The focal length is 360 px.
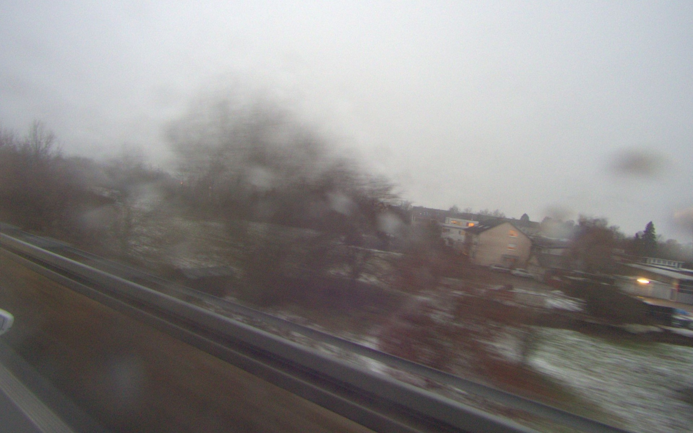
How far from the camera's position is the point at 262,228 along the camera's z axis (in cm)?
1061

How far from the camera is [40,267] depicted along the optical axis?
4121mm

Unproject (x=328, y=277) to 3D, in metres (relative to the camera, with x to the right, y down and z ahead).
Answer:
(-0.64, 1.61, 11.71)

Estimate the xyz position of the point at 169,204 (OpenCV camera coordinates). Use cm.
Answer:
(-480, -58, 957)

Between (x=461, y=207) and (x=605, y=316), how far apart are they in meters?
35.8

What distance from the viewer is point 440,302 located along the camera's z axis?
39.9ft

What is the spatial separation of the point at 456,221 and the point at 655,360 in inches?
1332

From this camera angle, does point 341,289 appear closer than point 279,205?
No

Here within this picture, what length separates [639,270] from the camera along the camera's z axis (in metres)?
37.1

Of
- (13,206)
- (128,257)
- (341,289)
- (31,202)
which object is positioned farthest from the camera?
(31,202)

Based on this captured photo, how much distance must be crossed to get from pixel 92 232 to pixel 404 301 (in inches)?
774

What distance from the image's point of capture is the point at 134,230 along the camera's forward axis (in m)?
21.0

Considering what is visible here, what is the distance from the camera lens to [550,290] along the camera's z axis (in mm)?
22364

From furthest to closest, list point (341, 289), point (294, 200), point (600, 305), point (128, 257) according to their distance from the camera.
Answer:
point (600, 305) > point (128, 257) > point (341, 289) > point (294, 200)

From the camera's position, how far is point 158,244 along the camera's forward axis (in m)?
10.1

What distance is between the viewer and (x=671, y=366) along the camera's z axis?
30715 millimetres

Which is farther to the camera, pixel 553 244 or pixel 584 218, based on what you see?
pixel 584 218

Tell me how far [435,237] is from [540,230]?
1407 centimetres

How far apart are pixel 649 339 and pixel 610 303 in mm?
4753

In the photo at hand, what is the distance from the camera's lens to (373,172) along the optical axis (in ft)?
35.4

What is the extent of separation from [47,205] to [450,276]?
63.7 ft

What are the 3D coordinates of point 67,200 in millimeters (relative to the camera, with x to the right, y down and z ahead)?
(-13857, -1233, 17591)

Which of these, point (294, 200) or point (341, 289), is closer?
point (294, 200)
